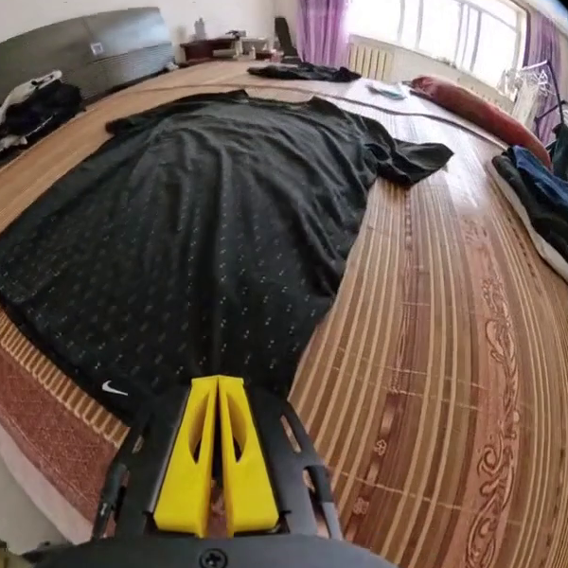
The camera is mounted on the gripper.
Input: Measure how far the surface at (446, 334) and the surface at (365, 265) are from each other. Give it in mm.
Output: 114 mm.
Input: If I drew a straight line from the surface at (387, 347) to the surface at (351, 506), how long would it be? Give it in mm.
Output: 140 mm.
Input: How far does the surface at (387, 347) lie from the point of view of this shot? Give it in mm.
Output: 239 mm.
